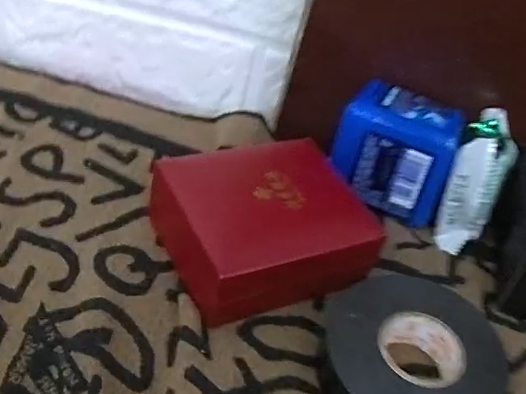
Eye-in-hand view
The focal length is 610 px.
Looking at the picture, what's the actual width of the red gift box @ (259, 229) in centimeters? Answer in a sentence. I'd estimate 8.6 cm.
Which is closest to the camera between the blue box @ (394, 142) and the red gift box @ (259, 229)? Tell me briefly. the red gift box
